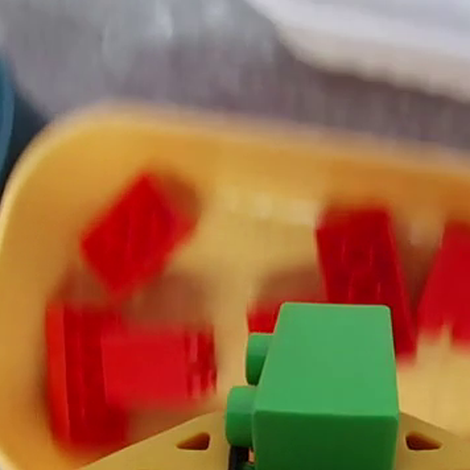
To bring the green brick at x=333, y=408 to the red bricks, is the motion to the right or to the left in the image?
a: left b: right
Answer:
a
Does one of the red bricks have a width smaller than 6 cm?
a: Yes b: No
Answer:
a
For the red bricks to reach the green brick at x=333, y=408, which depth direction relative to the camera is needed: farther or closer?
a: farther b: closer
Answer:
b
